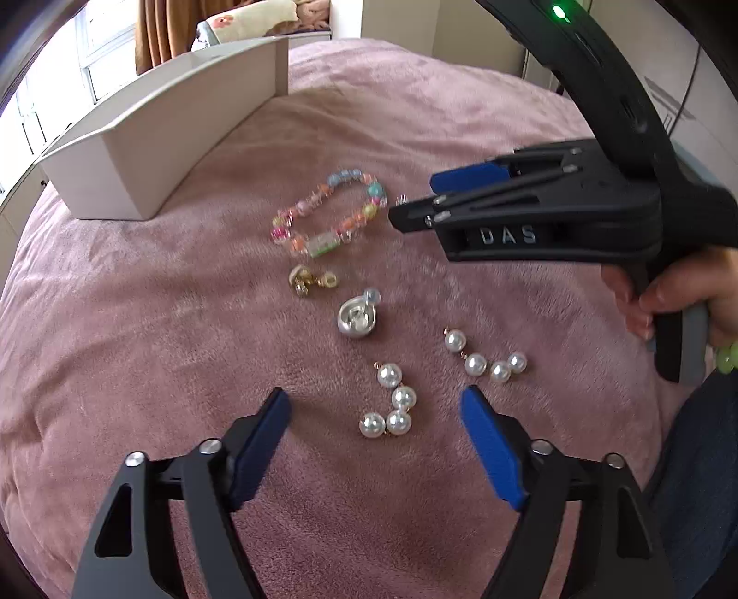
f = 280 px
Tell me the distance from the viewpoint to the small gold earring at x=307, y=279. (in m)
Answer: 0.151 m
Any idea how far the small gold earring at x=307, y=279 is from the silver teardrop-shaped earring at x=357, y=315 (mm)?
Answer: 35 mm
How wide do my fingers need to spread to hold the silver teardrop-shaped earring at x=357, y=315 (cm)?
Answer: 1.9 cm
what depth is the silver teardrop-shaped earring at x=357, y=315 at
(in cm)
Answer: 14.3 cm
